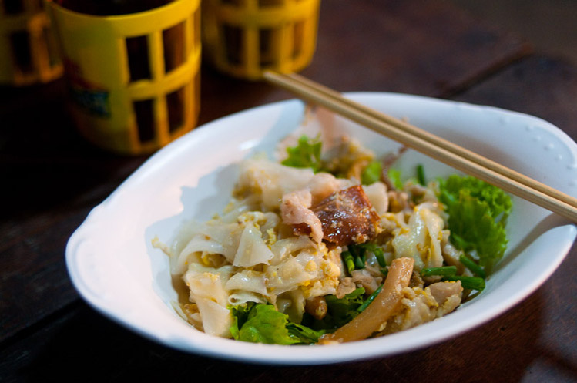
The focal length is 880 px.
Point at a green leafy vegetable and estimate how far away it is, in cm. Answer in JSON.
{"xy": [476, 216], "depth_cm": 41.8}
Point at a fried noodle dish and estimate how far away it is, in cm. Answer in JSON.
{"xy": [337, 250], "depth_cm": 39.7}
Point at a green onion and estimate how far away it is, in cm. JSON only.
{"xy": [467, 281], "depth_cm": 38.8}
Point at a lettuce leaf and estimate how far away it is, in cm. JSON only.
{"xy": [268, 326], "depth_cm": 37.1}
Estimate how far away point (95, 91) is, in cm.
47.4
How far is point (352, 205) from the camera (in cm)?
40.0
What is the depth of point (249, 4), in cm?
52.8
